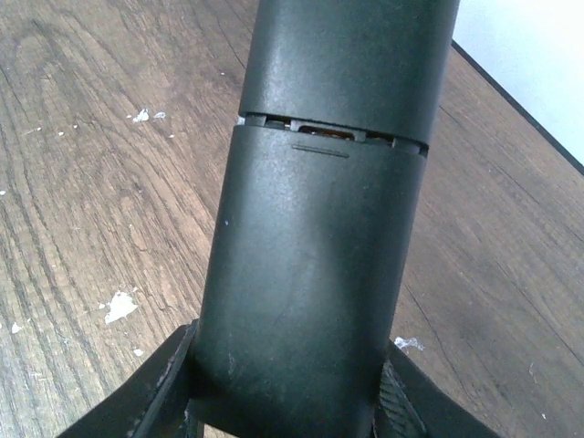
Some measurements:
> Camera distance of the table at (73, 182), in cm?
26.3 cm
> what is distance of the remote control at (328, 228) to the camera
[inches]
2.8 in
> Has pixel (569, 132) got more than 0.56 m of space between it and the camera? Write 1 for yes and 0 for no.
0
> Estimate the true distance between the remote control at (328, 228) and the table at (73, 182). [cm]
25.7 cm
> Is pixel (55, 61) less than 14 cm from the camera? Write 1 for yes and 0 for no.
0
